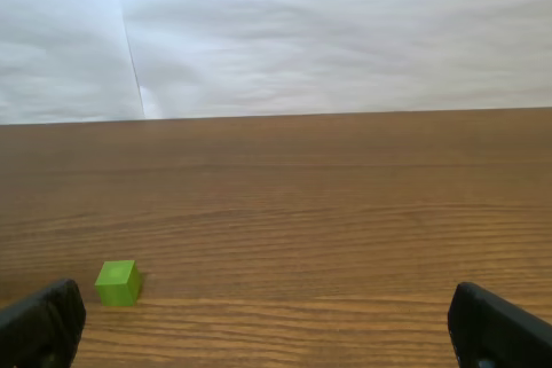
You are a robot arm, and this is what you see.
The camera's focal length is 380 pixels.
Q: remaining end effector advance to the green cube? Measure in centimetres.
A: 16.0
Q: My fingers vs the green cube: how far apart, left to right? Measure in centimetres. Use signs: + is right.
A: -12.3
